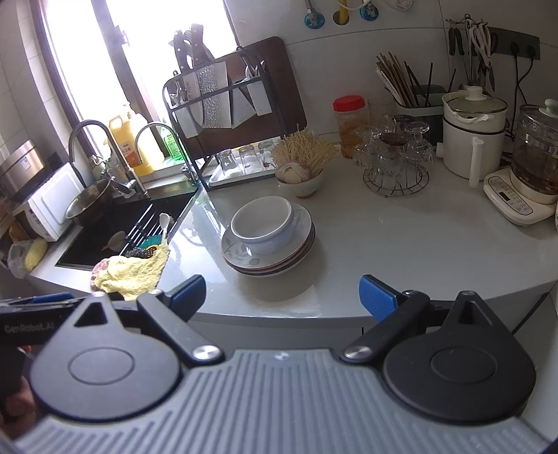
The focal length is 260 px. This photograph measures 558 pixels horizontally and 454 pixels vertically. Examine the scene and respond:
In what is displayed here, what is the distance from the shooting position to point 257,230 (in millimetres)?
514

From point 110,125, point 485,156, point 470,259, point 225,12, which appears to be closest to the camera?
point 470,259

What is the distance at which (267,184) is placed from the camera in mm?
744

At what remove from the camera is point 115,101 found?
97.4cm

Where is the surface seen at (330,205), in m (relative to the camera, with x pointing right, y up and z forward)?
(0.110, 0.018, 0.596)

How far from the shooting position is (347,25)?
57.0 cm

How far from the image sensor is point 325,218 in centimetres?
56.5

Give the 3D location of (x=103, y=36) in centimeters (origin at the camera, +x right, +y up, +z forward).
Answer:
(-78.8, 77.5, 71.8)

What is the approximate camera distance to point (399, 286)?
0.383 m

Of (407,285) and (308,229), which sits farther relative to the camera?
(308,229)

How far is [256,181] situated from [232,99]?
10.10 inches

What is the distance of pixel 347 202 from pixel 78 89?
1464 mm

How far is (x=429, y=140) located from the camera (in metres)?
0.639

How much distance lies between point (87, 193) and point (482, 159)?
155.4 centimetres

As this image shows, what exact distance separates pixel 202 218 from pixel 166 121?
0.440m

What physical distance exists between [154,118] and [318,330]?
3.505 feet

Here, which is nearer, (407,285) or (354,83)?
(407,285)

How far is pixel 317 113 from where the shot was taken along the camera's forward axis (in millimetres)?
761

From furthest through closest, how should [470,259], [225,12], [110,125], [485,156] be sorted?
1. [110,125]
2. [225,12]
3. [485,156]
4. [470,259]

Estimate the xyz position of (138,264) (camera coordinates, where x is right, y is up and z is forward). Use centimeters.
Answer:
(-39.1, -13.7, 61.2)

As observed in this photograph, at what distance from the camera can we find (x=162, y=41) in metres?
0.744

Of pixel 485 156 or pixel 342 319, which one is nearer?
pixel 342 319

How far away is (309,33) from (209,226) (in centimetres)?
61.5
